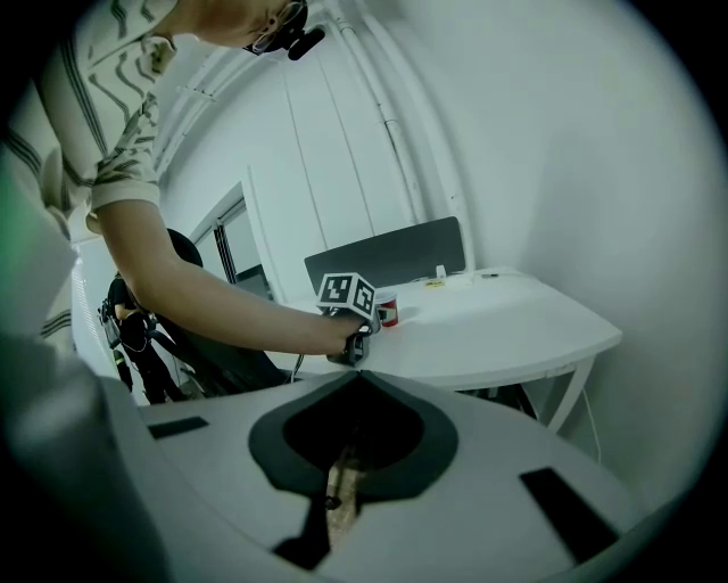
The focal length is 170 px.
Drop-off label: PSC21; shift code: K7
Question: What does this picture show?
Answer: A fisheye view of a person in a patterned short-sleeved shirt reaching over a white table with a handheld device topped by a cube of black-and-white markers.

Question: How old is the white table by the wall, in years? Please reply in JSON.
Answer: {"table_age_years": null, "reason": "The photo can't show how old the table is."}

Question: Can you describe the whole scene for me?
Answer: In a white-walled room with pipes running along the wall, a person wearing glasses and something dark on the head leans over a white table, holding a device with a marker cube on top. A small red and white container stands near their hand, and a dark panel rises at the back of the table. Another person in dark clothes is in the background on the left.

Question: camera to pixel (394, 158) distance pls
Use cm. Digits only.
Answer: 67.7

Question: The cup at (389, 312) — depth, in cm? Digits only.
Answer: 40.1

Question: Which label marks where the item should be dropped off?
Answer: The drop-off label is PSC21.

